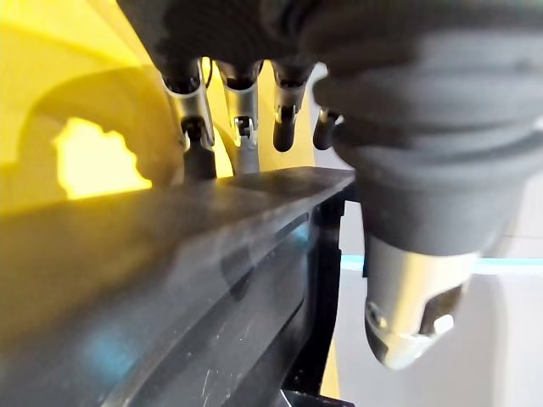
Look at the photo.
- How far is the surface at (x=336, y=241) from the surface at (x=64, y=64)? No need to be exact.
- 120 mm.
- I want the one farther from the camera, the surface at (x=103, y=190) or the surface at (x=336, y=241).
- The surface at (x=336, y=241).
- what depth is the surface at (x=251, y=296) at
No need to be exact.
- 76 mm.
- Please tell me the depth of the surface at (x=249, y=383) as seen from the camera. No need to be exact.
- 88 mm.
